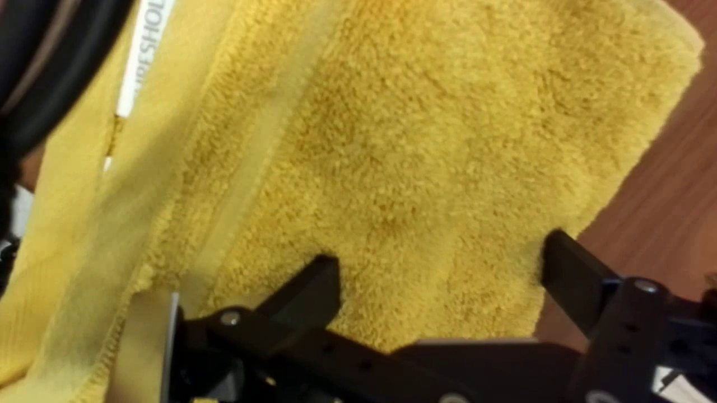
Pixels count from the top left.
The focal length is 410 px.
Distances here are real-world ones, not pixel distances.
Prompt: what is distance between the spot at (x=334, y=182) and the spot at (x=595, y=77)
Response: It's about 0.091 m.

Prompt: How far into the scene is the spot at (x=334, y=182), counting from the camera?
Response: 0.129 m from the camera.

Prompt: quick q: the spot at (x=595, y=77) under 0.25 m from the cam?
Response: Yes

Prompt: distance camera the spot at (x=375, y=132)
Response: Depth: 0.125 m.

